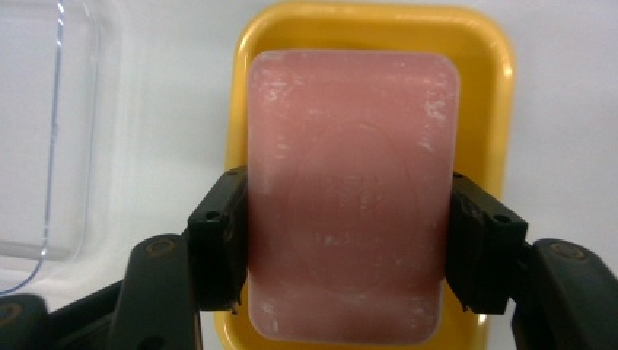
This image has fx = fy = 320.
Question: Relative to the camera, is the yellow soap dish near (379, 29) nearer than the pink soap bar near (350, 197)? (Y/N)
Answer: N

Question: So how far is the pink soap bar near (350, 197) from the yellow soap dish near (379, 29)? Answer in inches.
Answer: Roughly 3 inches in a straight line.

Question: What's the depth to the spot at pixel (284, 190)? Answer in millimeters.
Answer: The camera is 67 millimeters from the spot at pixel (284, 190).

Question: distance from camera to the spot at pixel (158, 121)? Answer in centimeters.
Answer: Maybe 15 centimeters.

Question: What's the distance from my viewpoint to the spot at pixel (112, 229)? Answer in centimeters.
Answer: Around 15 centimeters.

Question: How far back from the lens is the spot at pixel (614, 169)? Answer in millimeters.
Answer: About 136 millimeters from the camera.

